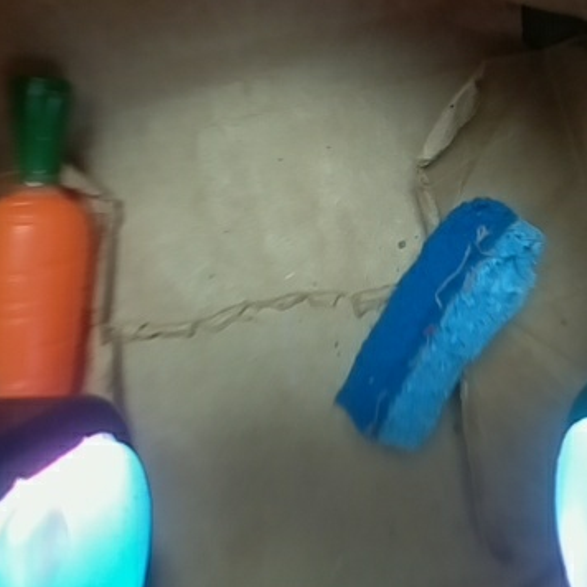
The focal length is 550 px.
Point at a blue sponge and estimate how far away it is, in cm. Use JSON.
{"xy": [441, 317], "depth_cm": 13.6}
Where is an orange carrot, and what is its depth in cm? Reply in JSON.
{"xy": [37, 281], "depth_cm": 14.6}
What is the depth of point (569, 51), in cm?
16.3
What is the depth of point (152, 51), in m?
0.165
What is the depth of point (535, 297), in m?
0.166
